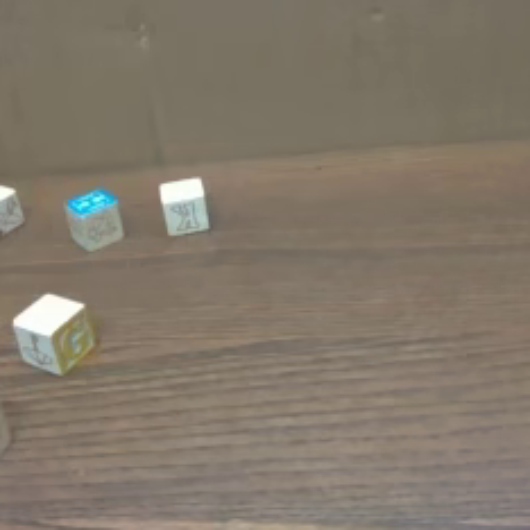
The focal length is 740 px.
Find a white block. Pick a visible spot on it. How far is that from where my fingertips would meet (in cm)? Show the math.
Where the fingertips would meet: pixel (240, 452), depth ≈ 9.5 cm
White block: pixel (55, 331), depth ≈ 39.5 cm
Forward = object depth - fingertip depth = 39.5 - 9.5 = 30.0 cm
Right of the fingertips ≈ -10.0 cm
Down from the fingertips ≈ 4.5 cm
Straight-line distance = sqrt(forward^2 + right^2 + down^2) = sqrt(30.0^2 + (-10.0)^2 + 4.5^2) = 31.9 cm
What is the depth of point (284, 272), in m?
0.471
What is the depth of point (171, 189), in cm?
53.1
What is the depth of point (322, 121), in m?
0.624
